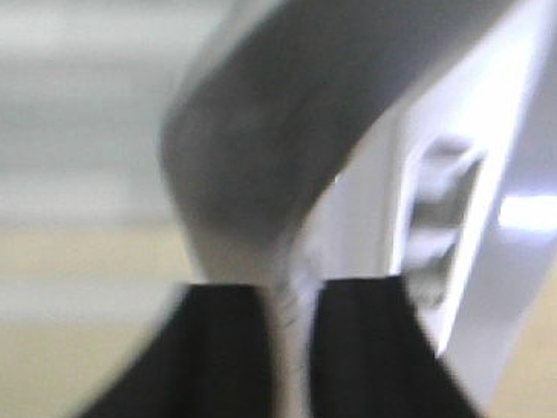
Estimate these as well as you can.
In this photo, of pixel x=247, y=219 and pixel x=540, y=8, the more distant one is pixel x=540, y=8.
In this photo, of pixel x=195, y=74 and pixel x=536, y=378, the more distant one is pixel x=536, y=378.
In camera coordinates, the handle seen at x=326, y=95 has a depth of 109 millimetres.
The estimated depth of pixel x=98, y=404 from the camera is 89 millimetres.
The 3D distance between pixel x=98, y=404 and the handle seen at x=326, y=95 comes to 51 millimetres.
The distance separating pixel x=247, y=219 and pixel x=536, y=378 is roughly 1108 millimetres.
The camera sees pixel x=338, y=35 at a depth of 103 millimetres.
